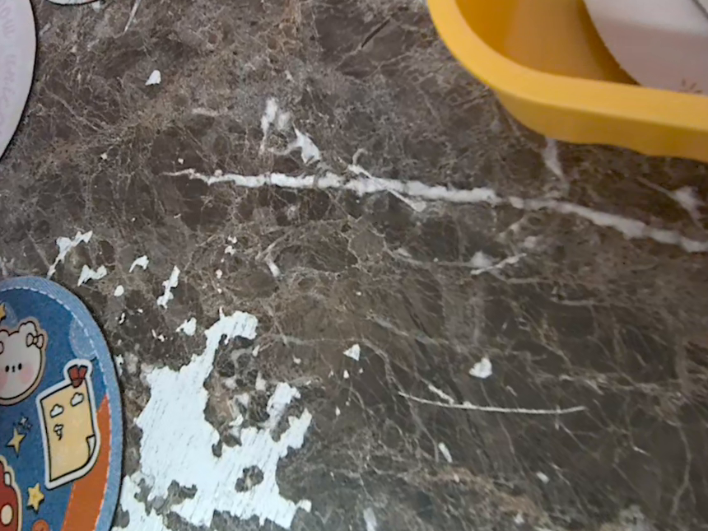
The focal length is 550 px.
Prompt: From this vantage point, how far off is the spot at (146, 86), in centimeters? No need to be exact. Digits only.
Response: 31

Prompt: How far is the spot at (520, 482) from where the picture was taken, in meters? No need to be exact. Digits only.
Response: 0.21

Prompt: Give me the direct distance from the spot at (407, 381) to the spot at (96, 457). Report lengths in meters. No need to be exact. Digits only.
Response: 0.16

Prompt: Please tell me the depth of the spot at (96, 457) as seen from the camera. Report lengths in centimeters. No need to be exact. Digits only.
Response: 27

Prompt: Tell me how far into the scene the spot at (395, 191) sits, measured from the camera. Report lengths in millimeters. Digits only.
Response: 244

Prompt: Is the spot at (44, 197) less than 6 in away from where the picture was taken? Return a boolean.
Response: false

